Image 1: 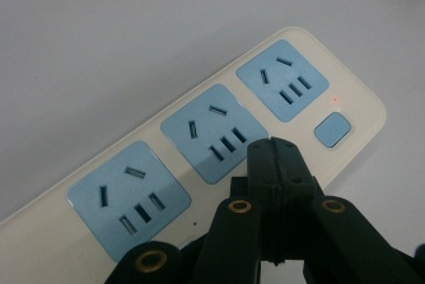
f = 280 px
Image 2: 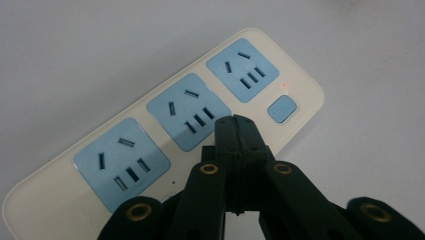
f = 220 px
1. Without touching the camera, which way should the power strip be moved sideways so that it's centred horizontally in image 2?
right
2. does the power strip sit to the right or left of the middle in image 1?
left
